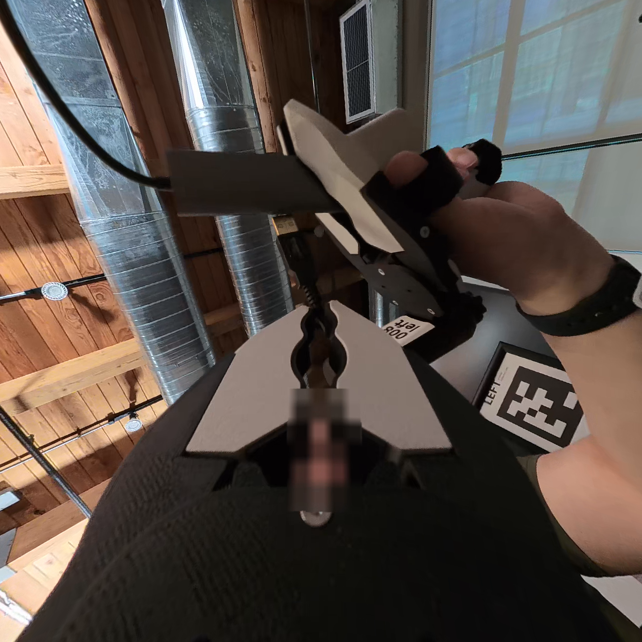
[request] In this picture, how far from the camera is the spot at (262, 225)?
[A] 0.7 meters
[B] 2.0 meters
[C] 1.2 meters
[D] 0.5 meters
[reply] [B]
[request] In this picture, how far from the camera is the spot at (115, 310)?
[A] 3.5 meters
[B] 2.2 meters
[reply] [B]
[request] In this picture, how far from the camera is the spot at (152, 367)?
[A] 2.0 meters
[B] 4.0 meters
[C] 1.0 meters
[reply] [A]
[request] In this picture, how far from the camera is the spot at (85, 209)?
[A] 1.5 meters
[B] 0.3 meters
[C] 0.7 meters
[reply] [A]
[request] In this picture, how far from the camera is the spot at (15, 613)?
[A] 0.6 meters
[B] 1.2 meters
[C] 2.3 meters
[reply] [C]
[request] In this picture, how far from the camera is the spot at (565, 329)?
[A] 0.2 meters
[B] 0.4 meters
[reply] [A]
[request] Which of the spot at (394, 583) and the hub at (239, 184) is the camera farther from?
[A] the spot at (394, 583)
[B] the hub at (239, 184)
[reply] [B]
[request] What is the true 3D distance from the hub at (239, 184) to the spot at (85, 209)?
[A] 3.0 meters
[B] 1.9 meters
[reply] [B]
